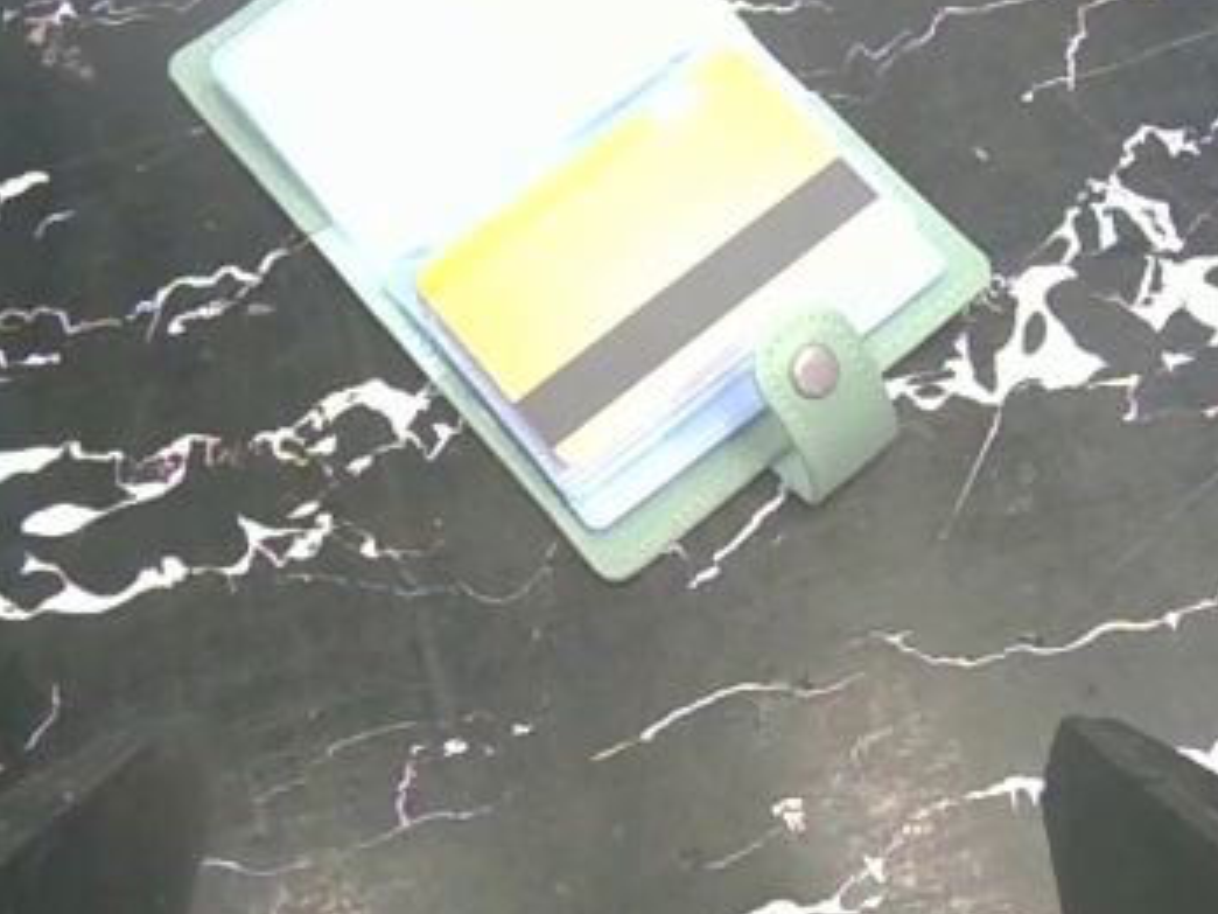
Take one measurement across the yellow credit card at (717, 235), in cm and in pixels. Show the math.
Physical size ≈ 8.6 cm
Edge pixels: (509, 396), (834, 146)
Size in pixels = √((834 − 509)² + (396 − 146)²) = 410 px
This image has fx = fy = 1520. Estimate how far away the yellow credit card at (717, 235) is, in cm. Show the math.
Depth = focal length × physical size / size in pixels = 1520 × 8.6 / 410 = 31.9 cm
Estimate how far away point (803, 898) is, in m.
0.286
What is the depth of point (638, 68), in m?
0.326
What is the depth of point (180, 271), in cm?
32.8
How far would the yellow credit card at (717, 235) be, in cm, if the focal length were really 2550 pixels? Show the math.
Depth = focal length × physical size / size in pixels = 2550 × 8.6 / 410 = 53.5 cm
